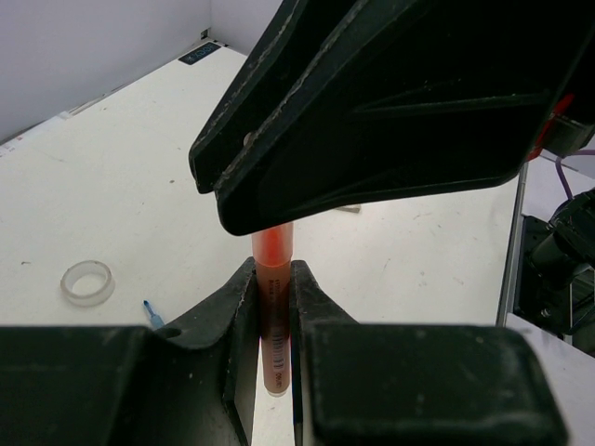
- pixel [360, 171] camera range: 8.9 centimeters
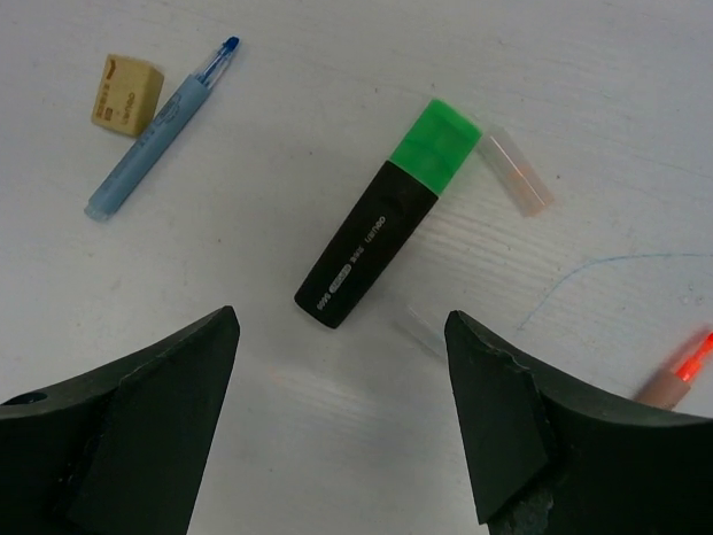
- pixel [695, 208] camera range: 18.8 centimeters
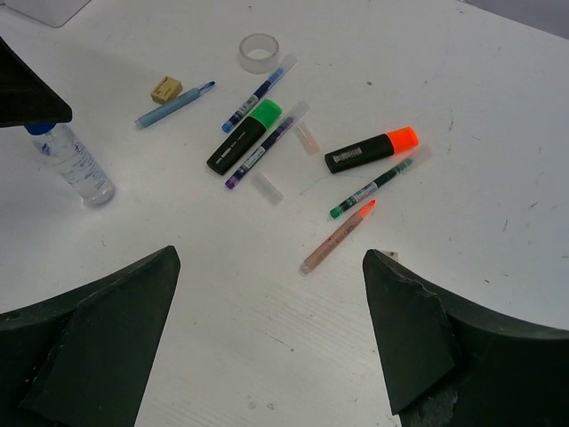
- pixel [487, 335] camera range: 6.2 centimeters
